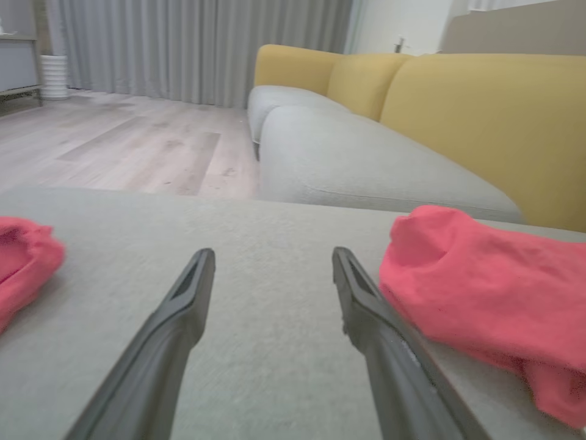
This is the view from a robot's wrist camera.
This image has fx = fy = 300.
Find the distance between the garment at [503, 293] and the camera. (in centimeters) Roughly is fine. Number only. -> 19
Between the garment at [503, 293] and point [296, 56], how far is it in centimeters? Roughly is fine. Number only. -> 278
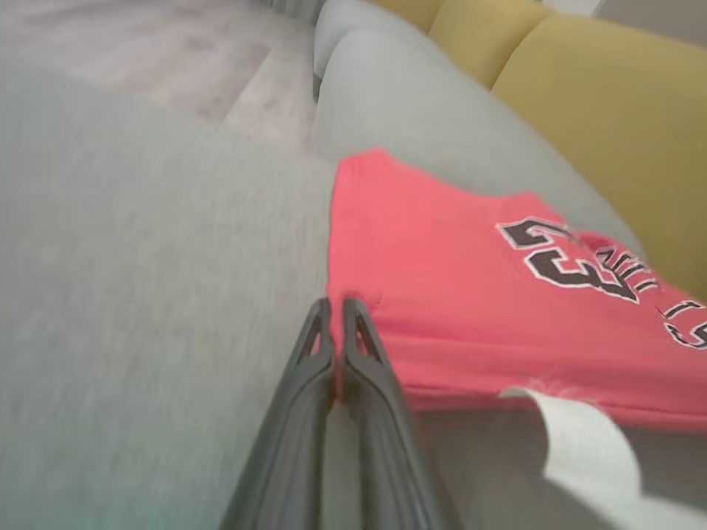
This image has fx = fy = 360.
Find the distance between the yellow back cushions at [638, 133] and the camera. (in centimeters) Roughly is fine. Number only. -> 77
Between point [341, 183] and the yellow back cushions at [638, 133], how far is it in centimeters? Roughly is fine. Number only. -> 83
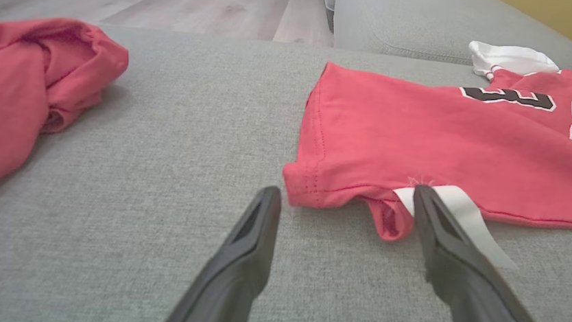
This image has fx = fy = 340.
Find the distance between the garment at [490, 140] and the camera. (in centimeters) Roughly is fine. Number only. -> 21
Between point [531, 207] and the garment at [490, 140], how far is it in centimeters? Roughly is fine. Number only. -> 5
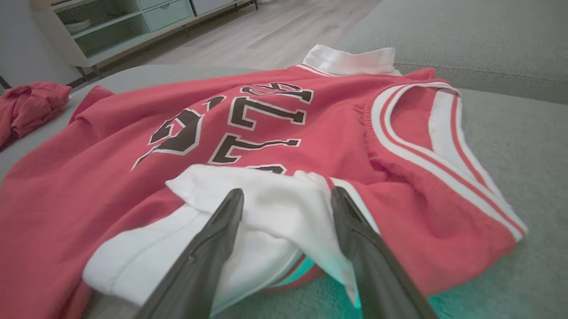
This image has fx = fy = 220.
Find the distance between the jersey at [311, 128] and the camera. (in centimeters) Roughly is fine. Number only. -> 17
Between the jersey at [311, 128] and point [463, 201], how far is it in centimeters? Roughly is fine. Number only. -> 11
